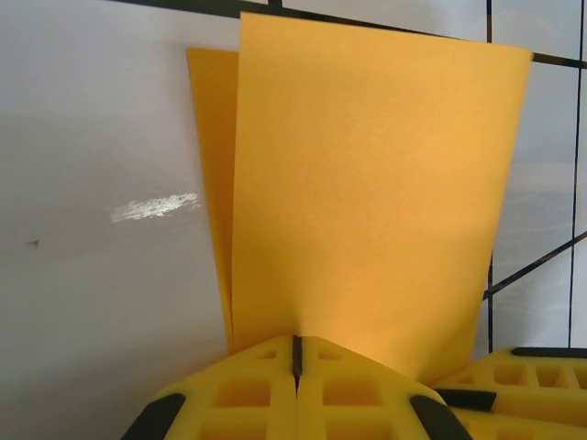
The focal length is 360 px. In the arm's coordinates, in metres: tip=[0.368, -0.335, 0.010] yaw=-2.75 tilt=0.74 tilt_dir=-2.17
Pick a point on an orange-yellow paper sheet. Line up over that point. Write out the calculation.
Orange-yellow paper sheet: at (376, 135)
Where the gripper would land: (291, 350)
Gap right in the image ≈ 0.021 m
Gap up in the image ≈ 0.058 m
Image right, in the arm's axes = (cos(yaw), sin(yaw)) = (cos(-2.75), sin(-2.75)) = (-0.924, -0.382)
Image up, in the arm's axes = (-sin(yaw), cos(yaw)) = (0.382, -0.924)
Move = gap right * image right + gap up * image up = 0.021 * (-0.924, -0.382) + 0.058 * (0.382, -0.924) = (0.003, -0.062) m
Goal = tip + move = (0.368, -0.335) + (0.003, -0.062) = (0.371, -0.397) m
Length of the move = sqrt(0.003^2 + (-0.062)^2) = 0.062 m
Lined up already (within 0.02 m)? 0.062 >= 0.02, so no
